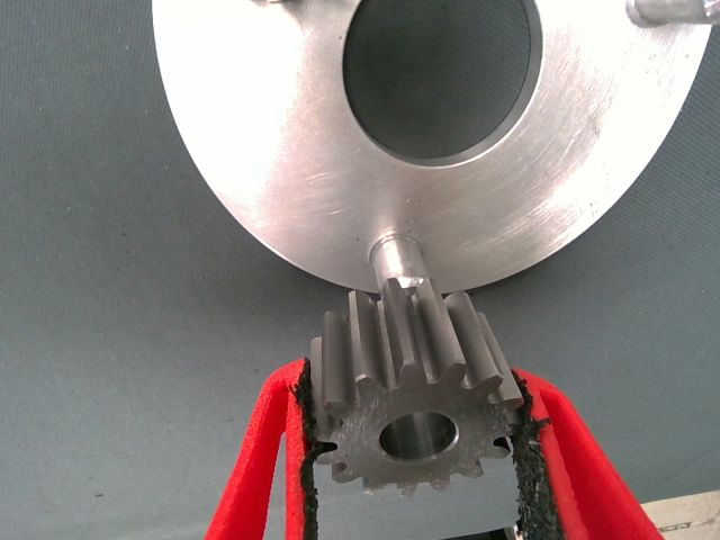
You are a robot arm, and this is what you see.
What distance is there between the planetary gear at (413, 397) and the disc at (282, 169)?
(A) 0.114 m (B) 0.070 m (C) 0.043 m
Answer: B
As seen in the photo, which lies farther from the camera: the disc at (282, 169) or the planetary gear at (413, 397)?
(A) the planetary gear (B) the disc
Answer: B
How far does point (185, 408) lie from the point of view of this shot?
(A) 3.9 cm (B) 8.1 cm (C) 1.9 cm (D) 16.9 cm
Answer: D
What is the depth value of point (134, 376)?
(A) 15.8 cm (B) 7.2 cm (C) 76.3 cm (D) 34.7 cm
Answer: A
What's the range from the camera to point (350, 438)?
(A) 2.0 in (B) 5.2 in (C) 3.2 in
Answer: C
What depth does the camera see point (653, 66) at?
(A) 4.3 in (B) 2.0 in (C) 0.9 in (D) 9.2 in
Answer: A
